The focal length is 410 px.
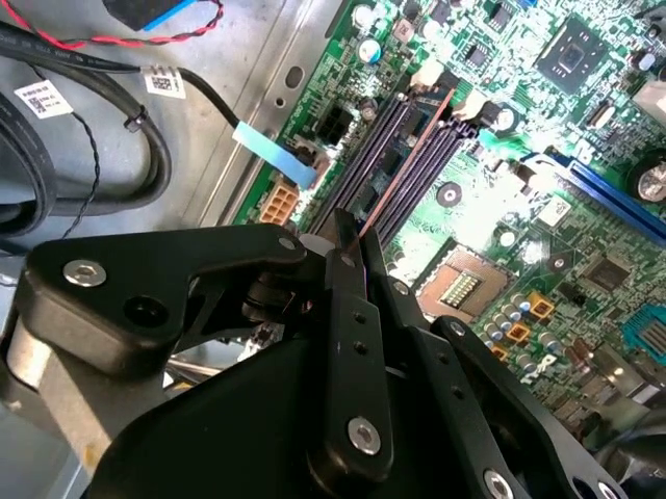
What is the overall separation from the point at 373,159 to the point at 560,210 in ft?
0.32

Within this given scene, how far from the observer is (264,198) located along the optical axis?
18.5 cm

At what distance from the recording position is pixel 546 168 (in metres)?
0.18

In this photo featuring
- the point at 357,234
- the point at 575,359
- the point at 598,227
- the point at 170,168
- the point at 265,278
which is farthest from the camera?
the point at 575,359

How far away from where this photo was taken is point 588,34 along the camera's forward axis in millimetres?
162

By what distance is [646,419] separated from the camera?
0.658ft

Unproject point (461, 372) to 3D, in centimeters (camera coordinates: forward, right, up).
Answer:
(8.9, 2.8, -2.7)

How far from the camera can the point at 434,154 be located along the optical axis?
0.17m

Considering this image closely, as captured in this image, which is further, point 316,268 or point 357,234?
point 357,234

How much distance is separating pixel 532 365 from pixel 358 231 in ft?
0.52

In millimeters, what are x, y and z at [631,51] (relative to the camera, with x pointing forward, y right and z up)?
(167, 122, 81)

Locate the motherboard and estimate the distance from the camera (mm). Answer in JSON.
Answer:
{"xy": [489, 198], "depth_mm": 193}

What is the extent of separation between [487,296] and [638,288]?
0.290 feet

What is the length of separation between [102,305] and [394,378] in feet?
0.19

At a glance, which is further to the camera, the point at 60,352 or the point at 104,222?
the point at 104,222

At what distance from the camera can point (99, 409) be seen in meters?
0.06

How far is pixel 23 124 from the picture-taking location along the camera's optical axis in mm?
146

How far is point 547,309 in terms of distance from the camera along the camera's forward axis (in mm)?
220
